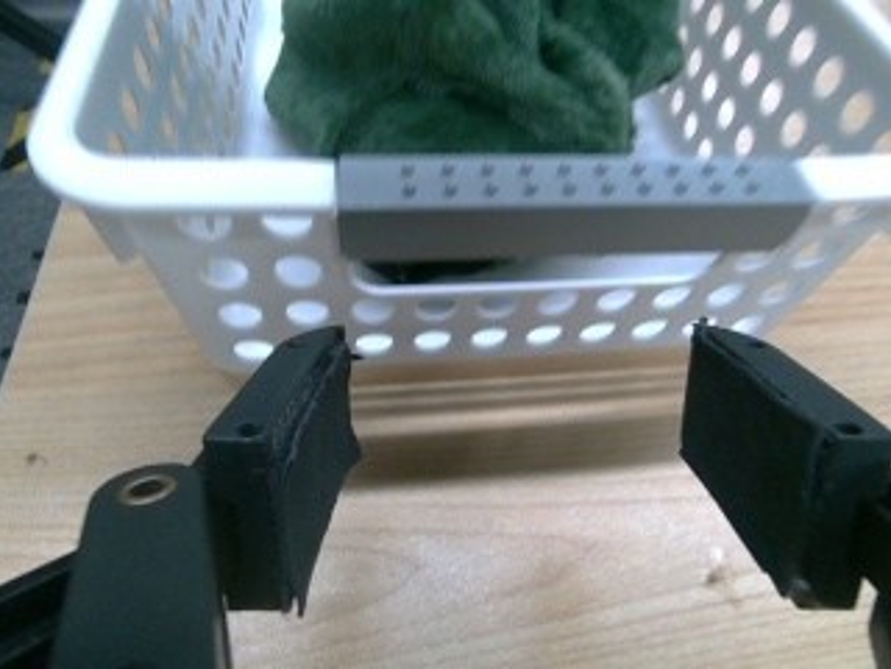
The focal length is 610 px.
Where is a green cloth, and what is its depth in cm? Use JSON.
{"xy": [410, 76], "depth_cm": 15.8}
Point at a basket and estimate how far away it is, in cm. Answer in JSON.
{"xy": [811, 135], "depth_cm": 15.5}
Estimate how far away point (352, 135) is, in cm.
16.1
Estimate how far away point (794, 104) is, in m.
0.160
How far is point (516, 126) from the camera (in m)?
0.150
